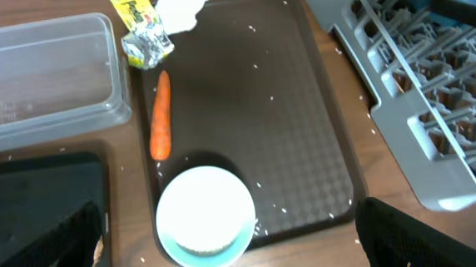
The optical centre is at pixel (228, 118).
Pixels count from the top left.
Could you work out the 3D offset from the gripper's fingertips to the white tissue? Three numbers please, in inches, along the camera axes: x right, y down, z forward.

(-3.0, -8.8, 13.6)

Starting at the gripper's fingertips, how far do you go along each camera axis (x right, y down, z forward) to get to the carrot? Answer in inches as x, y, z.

(-3.7, -0.6, 11.1)

